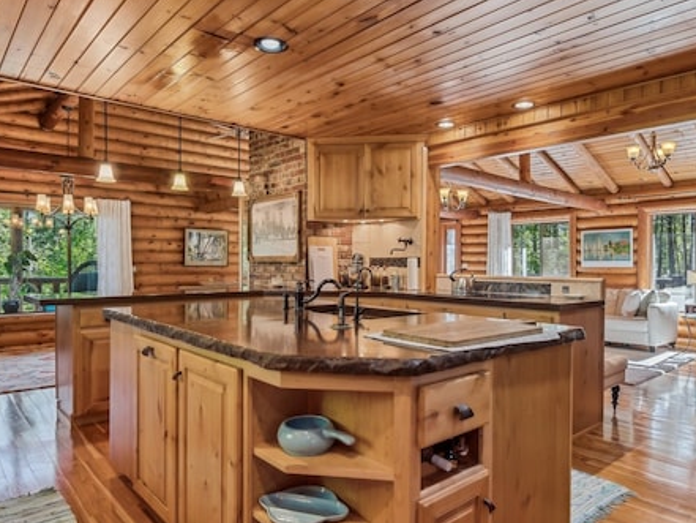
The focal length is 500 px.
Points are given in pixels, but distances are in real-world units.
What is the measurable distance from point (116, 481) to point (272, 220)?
3.02 meters

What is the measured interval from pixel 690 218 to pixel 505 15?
7.69 metres

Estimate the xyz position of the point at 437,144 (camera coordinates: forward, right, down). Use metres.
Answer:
(4.86, 0.89, -1.15)

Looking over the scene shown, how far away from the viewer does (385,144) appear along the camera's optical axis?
4751mm

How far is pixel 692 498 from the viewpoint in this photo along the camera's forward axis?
8.61ft

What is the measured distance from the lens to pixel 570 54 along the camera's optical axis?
9.88 feet

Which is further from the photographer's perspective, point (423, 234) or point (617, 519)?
point (423, 234)

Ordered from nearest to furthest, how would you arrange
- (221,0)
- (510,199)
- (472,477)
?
(472,477) < (221,0) < (510,199)

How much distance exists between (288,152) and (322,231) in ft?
3.01

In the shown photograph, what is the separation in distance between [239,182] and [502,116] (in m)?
2.77

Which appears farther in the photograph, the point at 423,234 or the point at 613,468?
the point at 423,234

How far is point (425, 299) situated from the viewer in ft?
13.7

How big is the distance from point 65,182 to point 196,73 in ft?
10.9

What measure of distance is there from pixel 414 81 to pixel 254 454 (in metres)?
2.73

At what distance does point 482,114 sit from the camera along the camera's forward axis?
433 centimetres

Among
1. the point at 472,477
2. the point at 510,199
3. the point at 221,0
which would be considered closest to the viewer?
the point at 472,477

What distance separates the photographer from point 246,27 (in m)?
2.67

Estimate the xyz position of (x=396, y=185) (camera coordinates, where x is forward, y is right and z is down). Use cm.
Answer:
(468, 47, -72)

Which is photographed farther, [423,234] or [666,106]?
[423,234]

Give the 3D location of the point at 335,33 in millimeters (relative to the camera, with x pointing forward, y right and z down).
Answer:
(2755, -69, -1270)

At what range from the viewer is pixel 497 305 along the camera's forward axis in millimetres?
3628

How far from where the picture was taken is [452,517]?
5.34ft

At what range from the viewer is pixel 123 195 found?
8360 mm
